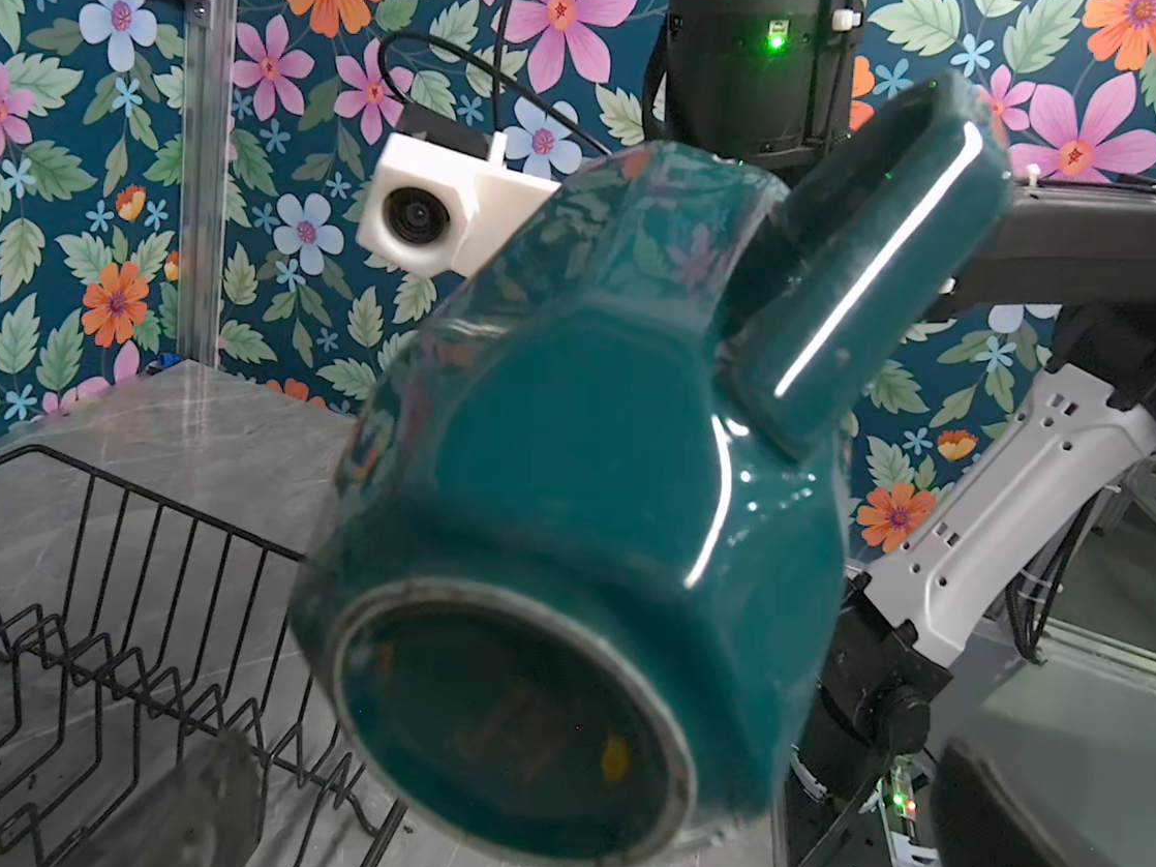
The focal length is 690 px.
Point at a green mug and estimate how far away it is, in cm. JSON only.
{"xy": [567, 601], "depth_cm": 7.5}
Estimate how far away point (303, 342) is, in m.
0.86
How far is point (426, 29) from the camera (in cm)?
71.9
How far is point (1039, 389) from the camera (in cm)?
44.5
